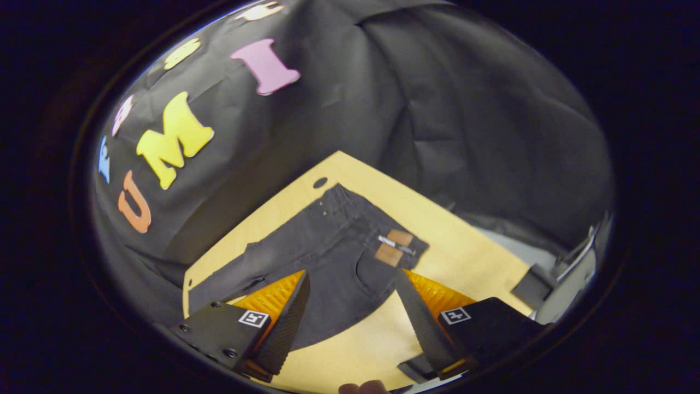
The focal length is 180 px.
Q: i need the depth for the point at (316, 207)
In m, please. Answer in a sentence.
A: The distance from the camera to the point at (316, 207) comes out to 0.449 m.
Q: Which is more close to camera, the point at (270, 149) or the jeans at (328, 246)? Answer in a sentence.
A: Between the point at (270, 149) and the jeans at (328, 246), the one closer to the camera is the jeans at (328, 246).
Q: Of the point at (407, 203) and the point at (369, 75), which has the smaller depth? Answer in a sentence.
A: In the depth comparison of the point at (407, 203) and the point at (369, 75), the closer one is the point at (407, 203).
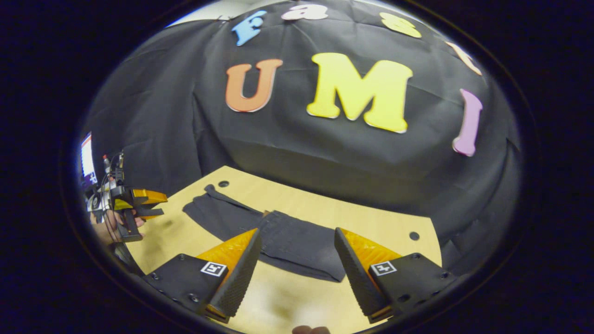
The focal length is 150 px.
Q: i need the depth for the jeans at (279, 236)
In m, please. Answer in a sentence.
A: The distance from the camera to the jeans at (279, 236) comes out to 0.362 m.
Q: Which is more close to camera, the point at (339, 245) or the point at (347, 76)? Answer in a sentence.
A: Between the point at (339, 245) and the point at (347, 76), the one closer to the camera is the point at (339, 245).
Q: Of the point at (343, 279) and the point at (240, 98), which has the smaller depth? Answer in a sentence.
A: In the depth comparison of the point at (343, 279) and the point at (240, 98), the closer one is the point at (343, 279).
